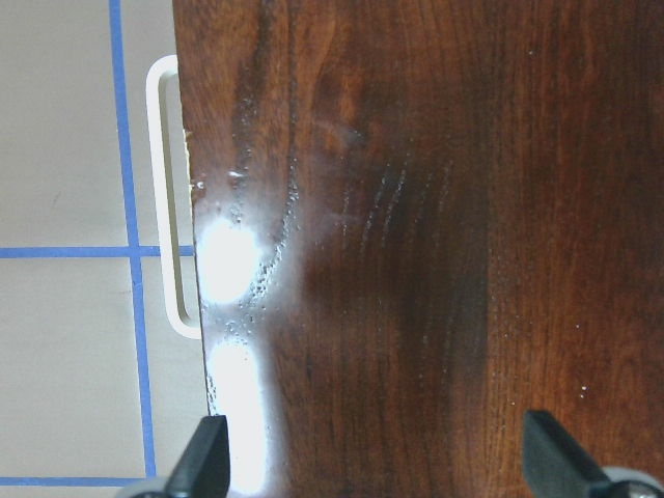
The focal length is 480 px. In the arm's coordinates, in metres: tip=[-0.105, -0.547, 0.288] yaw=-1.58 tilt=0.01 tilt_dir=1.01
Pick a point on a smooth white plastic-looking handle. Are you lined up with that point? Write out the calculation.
Smooth white plastic-looking handle: at (164, 67)
Going straight down, the gripper lands at: (362, 346)
Offset right in the picture ≈ -0.108 m
Offset up in the picture ≈ 0.151 m
Picture right, in the arm's axes = (cos(yaw), sin(yaw)) = (cos(-1.58), sin(-1.58)) = (-0.009, -1.000)
Picture up, in the arm's axes = (-sin(yaw), cos(yaw)) = (1.000, -0.009)
Move = offset right × picture right + offset up × picture up = -0.108 × (-0.009, -1.000) + 0.151 × (1.000, -0.009) = (0.152, 0.107) m
Goal = tip + move = (-0.105, -0.547) + (0.152, 0.107) = (0.047, -0.440) m
Length of the move = √(0.152² + 0.107²) = 0.186 m
Lined up (within 0.02 m)? 0.186 ≥ 0.02, so no
